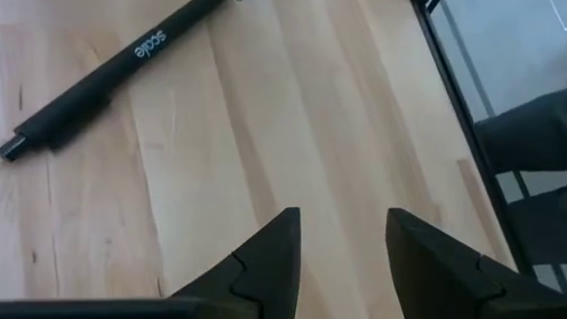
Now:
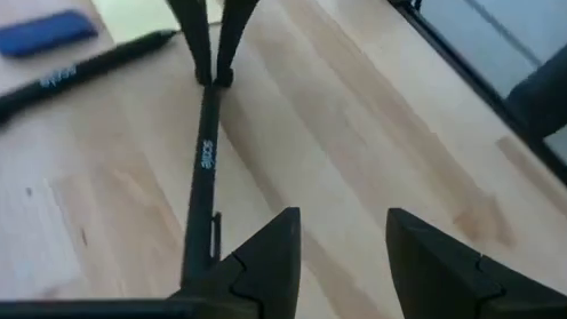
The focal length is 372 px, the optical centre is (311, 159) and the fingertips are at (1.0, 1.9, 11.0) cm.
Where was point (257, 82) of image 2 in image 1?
[262, 10]
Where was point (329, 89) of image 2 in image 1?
[327, 50]
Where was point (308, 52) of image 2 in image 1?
[318, 4]
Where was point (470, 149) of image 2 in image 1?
[434, 158]
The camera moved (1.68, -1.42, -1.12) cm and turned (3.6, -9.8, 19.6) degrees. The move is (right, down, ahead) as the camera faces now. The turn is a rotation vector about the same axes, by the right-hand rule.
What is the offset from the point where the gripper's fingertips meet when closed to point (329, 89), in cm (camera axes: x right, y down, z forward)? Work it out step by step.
Same point in image 1: (327, 50)
Lens distortion: small
Corrected for the turn = (327, 50) rotated by (-3.6, 9.8, -19.6) degrees = (356, 63)
Shift in x = 356 - 329 = 27 px
Pixels from centre = 356 - 311 = 45 px
Depth = (focal length * move right - pixels from centre * move ahead) / shift = (372 * 1.68 - 45 * (-1.12)) / 27 = (624.96 - (-50.4)) / 27 = 675.36 / 27 = 25.0 cm
Right of the camera = (x - centre x) * depth / focal length = (329 - 311) * 25.0 / 372 = 1.2 cm
Down from the camera = (y - centre y) * depth / focal length = (89 - 159) * 25.0 / 372 = -4.7 cm
From the fingertips = (right, down, depth) - fingertips = (1.2, -4.7, 25.0) - (1.0, 1.9, 11.0) = (0.2, -6.6, 14.0) cm
Between the fingers? no
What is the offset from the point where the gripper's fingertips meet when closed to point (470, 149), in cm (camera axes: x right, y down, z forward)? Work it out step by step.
Same point in image 1: (434, 158)
Lens distortion: small
Corrected for the turn = (434, 158) rotated by (-3.6, 9.8, -19.6) degrees = (504, 126)
Shift in x = 504 - 470 = 34 px
Pixels from centre = 504 - 311 = 193 px
Depth = (focal length * move right - pixels from centre * move ahead) / shift = (372 * 1.68 - 193 * (-1.12)) / 34 = (624.96 - (-216.16)) / 34 = 841.12 / 34 = 24.7 cm
Right of the camera = (x - centre x) * depth / focal length = (470 - 311) * 24.7 / 372 = 10.6 cm
Down from the camera = (y - centre y) * depth / focal length = (149 - 159) * 24.7 / 372 = -0.7 cm
From the fingertips = (right, down, depth) - fingertips = (10.6, -0.7, 24.7) - (1.0, 1.9, 11.0) = (9.6, -2.6, 13.7) cm
Between the fingers? no
